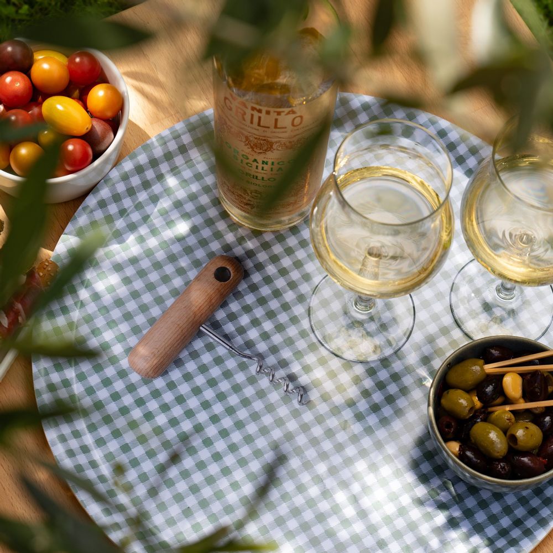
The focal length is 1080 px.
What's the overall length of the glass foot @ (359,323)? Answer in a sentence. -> The overall length of the glass foot @ (359,323) works out to 7.1 cm.
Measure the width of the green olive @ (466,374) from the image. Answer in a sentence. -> In reality, the green olive @ (466,374) is 1.8 cm wide.
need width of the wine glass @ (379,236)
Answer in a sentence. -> To grasp the wine glass @ (379,236), the gripper must open about 8.7 cm.
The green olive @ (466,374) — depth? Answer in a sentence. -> From the lens, the green olive @ (466,374) is about 67.3 cm away.
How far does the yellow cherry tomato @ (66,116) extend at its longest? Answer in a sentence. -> The length of the yellow cherry tomato @ (66,116) is about 3.6 cm.
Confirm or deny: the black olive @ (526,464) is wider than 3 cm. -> no
